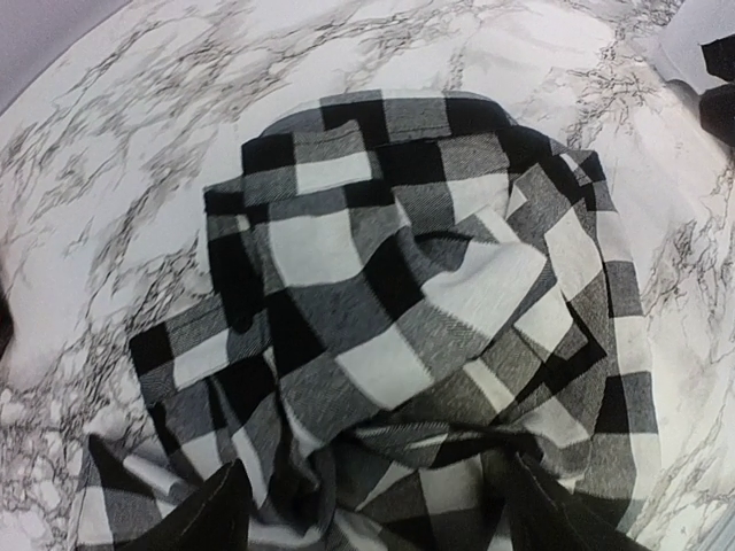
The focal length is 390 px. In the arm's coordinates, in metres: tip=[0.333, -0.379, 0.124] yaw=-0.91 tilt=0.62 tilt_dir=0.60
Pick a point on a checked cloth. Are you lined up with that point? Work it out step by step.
Checked cloth: pixel (422, 309)
Where the gripper would land if it went straight down: (372, 434)
Offset right in the picture ≈ 0.017 m
Offset up in the picture ≈ 0.051 m
Picture right, in the arm's axes = (cos(yaw), sin(yaw)) = (cos(-0.91), sin(-0.91)) = (0.614, -0.790)
Picture up, in the arm's axes = (-sin(yaw), cos(yaw)) = (0.790, 0.614)
Move = offset right × picture right + offset up × picture up = 0.017 × (0.614, -0.790) + 0.051 × (0.790, 0.614) = (0.051, 0.018) m
Goal = tip + move = (0.333, -0.379) + (0.051, 0.018) = (0.384, -0.361) m
Length of the move = √(0.051² + 0.018²) = 0.054 m
Lined up (within 0.02 m)? 0.054 ≥ 0.02, so no
